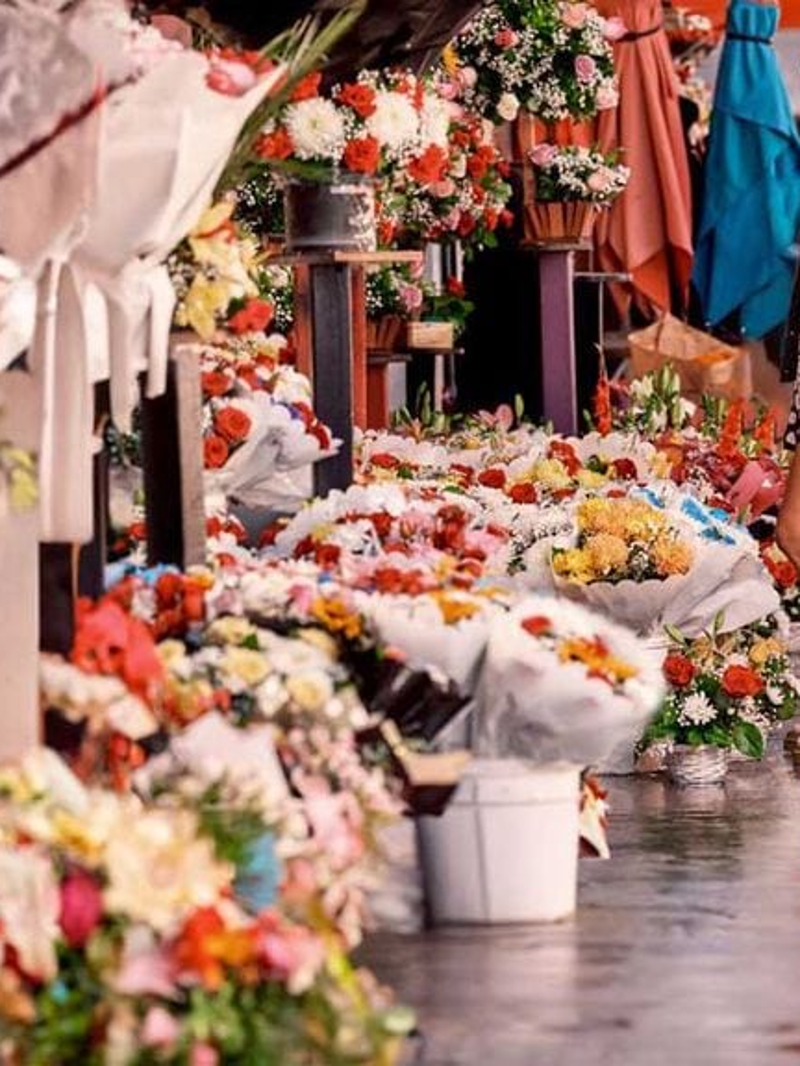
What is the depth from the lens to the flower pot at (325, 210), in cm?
1512.8
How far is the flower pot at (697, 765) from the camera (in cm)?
1551.9
